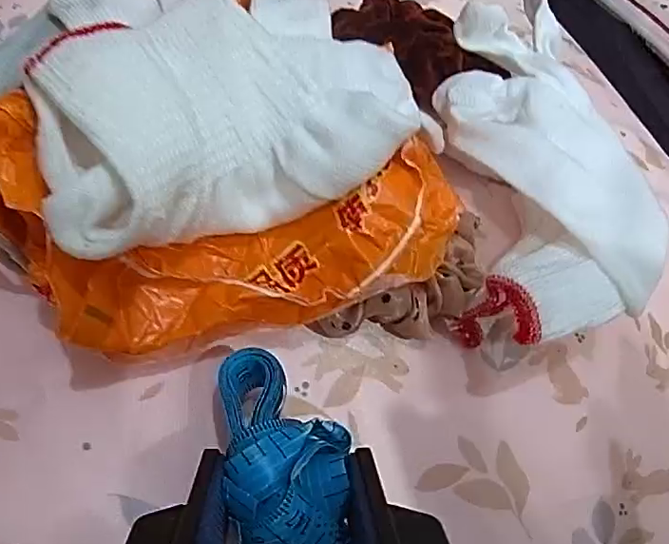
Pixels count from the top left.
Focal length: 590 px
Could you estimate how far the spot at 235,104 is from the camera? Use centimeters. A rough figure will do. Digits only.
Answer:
14
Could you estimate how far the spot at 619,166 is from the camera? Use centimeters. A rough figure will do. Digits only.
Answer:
18
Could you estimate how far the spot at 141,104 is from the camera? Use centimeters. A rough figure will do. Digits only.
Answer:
12
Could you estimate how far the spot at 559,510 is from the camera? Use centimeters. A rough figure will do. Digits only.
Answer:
15
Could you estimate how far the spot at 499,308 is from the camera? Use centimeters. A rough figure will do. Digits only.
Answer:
16
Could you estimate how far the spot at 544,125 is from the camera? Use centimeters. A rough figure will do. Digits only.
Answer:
18
